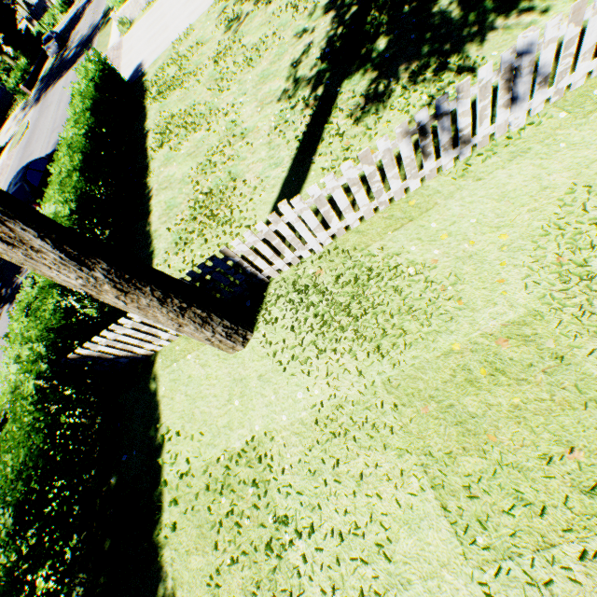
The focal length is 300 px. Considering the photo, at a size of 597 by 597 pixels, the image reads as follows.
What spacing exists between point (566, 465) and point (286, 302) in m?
3.99

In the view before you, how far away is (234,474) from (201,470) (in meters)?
0.67

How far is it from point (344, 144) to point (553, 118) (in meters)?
3.34

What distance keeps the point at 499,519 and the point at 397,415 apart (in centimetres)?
131

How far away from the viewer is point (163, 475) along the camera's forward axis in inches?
202

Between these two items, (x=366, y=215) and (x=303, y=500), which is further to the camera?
(x=366, y=215)

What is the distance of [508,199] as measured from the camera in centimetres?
415

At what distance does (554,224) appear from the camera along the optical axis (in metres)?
3.74

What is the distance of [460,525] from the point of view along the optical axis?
3104 millimetres

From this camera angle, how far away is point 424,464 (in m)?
3.45

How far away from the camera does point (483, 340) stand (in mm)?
3643

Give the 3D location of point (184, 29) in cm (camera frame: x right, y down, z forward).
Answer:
(-569, -1340, 1486)

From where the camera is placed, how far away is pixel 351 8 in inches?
318

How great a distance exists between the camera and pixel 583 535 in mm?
2689

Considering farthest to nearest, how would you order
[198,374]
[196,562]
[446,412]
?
1. [198,374]
2. [196,562]
3. [446,412]

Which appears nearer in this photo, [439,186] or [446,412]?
[446,412]

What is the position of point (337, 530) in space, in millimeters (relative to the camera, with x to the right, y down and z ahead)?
(468, 2803, 3609)

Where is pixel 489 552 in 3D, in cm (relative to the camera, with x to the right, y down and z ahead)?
(187, 249, 293)

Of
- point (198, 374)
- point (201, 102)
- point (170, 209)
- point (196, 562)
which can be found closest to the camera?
point (196, 562)

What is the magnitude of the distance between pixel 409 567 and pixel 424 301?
3037 mm

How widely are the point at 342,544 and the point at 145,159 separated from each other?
40.7 feet

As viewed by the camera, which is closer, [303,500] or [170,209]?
[303,500]

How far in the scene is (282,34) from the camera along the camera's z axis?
9461 millimetres
